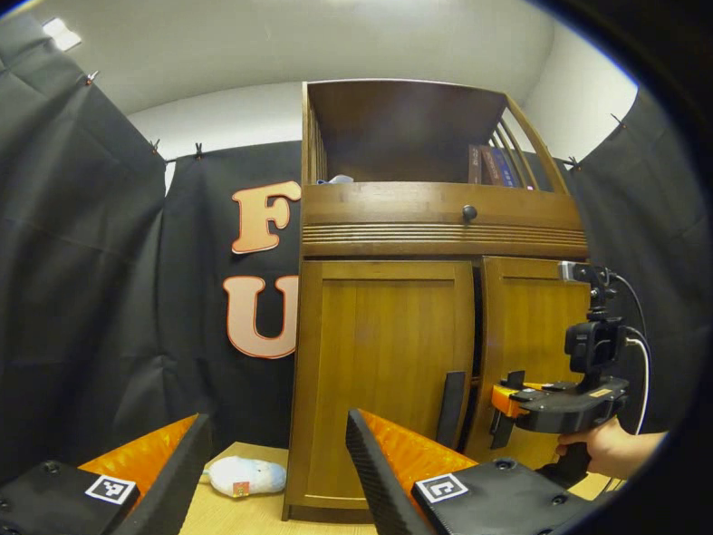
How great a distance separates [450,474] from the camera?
0.075 m

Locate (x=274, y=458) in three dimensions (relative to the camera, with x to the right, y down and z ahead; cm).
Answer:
(-19.8, 64.0, 65.9)

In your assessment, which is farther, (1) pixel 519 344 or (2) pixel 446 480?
(1) pixel 519 344

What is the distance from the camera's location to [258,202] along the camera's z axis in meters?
1.036

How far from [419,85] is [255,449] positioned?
1.354m

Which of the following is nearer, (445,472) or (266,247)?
(445,472)

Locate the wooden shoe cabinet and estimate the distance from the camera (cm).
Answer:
[388,226], 49.4 cm

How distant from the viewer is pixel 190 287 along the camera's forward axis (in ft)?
3.122

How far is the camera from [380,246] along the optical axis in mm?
482

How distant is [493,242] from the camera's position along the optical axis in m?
0.481

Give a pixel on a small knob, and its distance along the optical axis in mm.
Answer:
(468, 213), 474 mm

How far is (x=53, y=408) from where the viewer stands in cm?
33.0

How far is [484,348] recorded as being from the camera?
1.410 feet

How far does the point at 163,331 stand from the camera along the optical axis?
2.746 feet

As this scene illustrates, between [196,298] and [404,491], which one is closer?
[404,491]

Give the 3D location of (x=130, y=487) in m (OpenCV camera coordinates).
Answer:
(-0.063, 0.080, 0.043)

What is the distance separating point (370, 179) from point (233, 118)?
1.202 metres

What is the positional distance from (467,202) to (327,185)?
0.266m

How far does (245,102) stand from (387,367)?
195.4 cm

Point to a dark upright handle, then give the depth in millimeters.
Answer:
(454, 396), 387 millimeters
